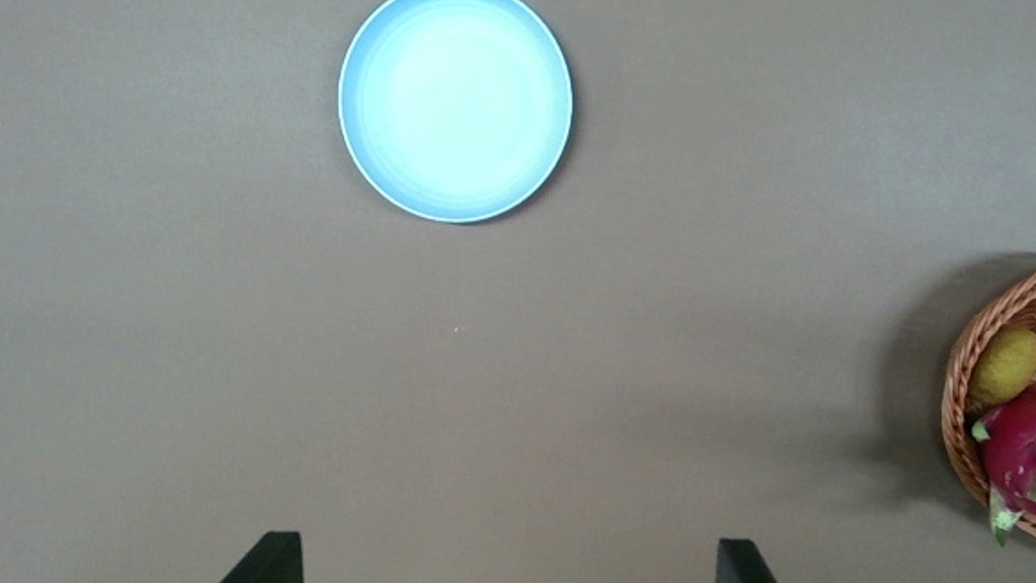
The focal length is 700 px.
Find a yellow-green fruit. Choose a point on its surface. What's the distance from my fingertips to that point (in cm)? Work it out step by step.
Where the fingertips would meet: at (510, 579), depth ≈ 16.4 cm
Yellow-green fruit: at (1009, 361), depth ≈ 57.2 cm
Forward = object depth - fingertip depth = 57.2 - 16.4 = 40.8 cm
Right of the fingertips ≈ 38.5 cm
Down from the fingertips ≈ -2.3 cm
Total distance = √(forward² + right² + down²) = √(40.8² + 38.5² + (-2.3)²) = 56.1 cm
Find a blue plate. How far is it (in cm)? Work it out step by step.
Pixel: (453, 78)
Edges: (339, 101), (571, 101)
Apparent size = 571 - 339 = 232 px
True size ≈ 19.6 cm
Depth = focal length · true size / apparent size = 700 · 19.6 / 232 = 59.1 cm
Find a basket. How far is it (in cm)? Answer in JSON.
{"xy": [1022, 305], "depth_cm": 56.5}
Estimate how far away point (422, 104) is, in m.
0.603
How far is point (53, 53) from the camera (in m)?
0.609
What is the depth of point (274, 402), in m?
0.660
